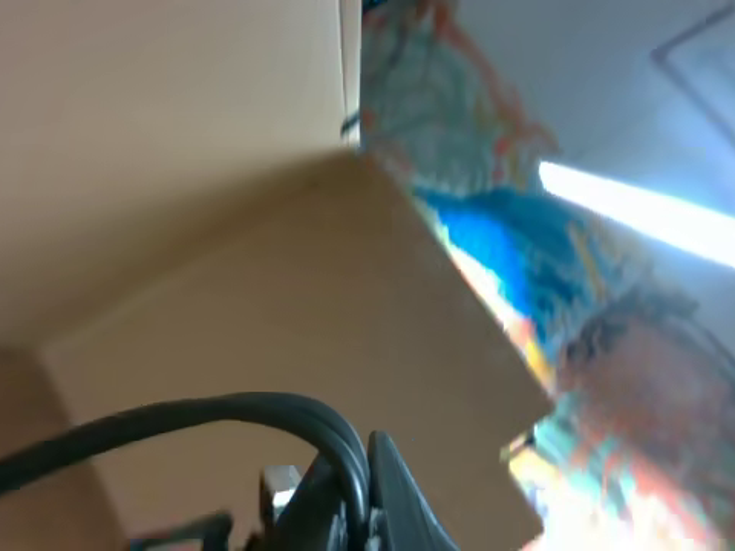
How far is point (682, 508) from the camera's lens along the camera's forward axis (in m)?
2.260

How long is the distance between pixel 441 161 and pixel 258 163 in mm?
1942

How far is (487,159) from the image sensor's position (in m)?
2.643

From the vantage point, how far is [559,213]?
8.433 feet

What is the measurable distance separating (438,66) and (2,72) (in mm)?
2619

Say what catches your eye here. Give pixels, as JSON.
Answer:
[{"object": "thick black cable", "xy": [179, 417]}]

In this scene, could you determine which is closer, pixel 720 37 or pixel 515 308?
pixel 720 37

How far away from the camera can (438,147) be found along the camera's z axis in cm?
266.6

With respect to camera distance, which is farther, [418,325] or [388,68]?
[388,68]

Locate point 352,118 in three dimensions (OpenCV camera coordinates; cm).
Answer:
(-2.7, -28.9, 91.4)

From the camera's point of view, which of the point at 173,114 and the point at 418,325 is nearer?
the point at 173,114

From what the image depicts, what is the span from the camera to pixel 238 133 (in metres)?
0.740

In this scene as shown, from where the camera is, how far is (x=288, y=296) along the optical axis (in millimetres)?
983

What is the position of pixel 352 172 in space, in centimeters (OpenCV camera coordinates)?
(-3.0, -21.5, 103.3)

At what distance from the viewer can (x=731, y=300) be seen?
240.3 cm

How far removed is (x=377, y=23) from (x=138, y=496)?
106.68 inches

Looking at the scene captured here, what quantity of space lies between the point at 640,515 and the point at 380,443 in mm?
2724

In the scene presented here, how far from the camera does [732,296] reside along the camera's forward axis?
2.399m
